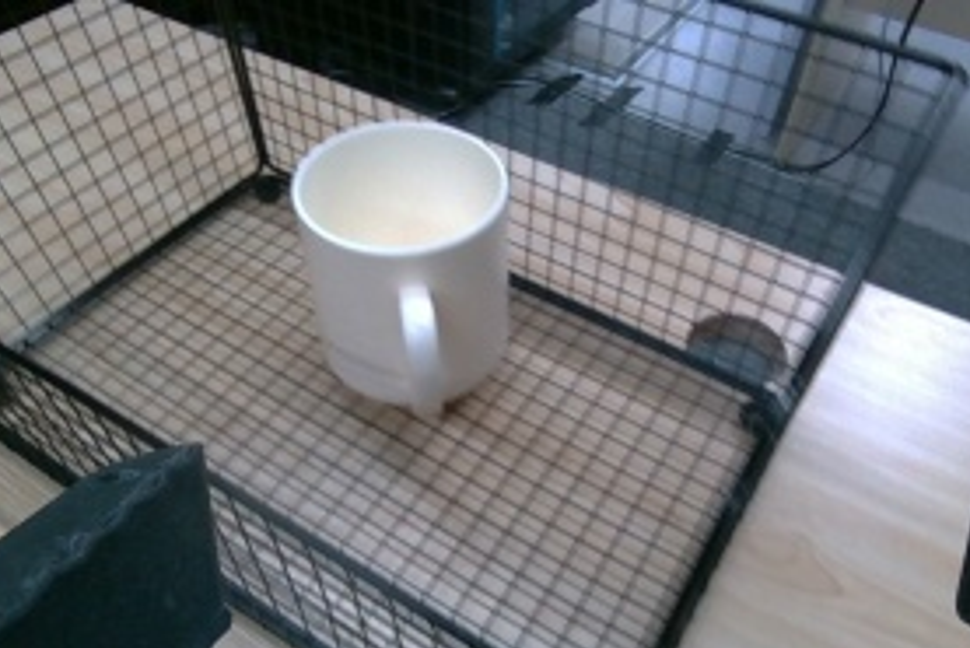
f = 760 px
If you measured the white mug with a tape, what would you get along its longest side in centimetres? Reply in plain English. The object referred to as the white mug is roughly 11.6 cm long.
What gripper opening do I need for the white mug in centimetres? Reply in plain English. Measured across, the white mug comes to 7.5 cm.
From the camera, how far is the white mug in centimetres? Reply in plain English. The distance from the camera to the white mug is 33.0 cm.
